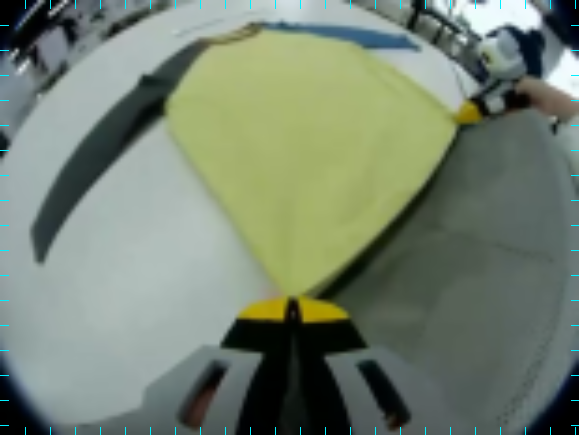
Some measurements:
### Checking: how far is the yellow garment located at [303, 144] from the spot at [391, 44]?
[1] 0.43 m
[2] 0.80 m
[1]

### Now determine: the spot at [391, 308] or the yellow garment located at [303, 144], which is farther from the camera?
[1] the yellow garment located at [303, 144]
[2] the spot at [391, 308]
[1]

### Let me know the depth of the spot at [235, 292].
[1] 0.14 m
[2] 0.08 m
[1]

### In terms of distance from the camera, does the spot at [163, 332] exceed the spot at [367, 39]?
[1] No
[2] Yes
[1]

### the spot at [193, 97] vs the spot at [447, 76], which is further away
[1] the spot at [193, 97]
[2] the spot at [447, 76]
[2]

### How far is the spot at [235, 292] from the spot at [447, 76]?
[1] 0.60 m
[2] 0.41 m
[1]

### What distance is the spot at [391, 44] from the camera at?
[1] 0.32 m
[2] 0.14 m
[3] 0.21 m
[1]

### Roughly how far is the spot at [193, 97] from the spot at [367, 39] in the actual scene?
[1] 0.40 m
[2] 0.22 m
[1]

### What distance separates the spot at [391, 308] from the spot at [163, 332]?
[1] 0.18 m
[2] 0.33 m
[1]

